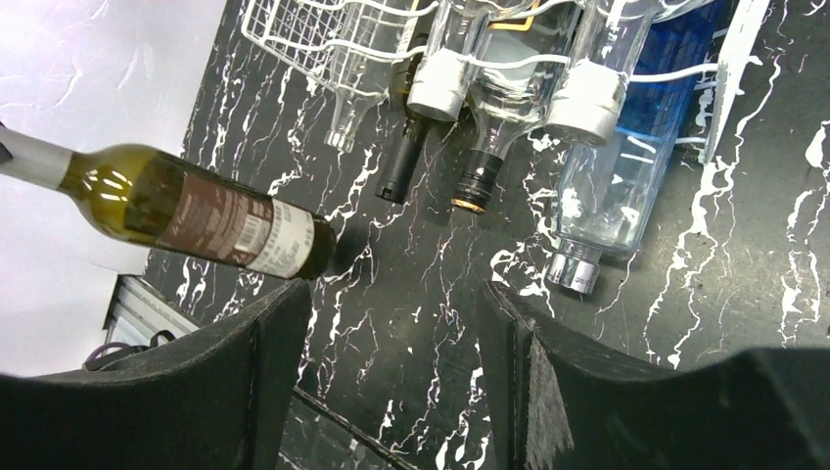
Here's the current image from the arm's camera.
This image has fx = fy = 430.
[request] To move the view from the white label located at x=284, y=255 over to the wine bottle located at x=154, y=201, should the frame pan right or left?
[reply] left
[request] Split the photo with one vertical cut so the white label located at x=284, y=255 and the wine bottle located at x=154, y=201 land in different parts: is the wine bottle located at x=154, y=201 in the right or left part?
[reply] left
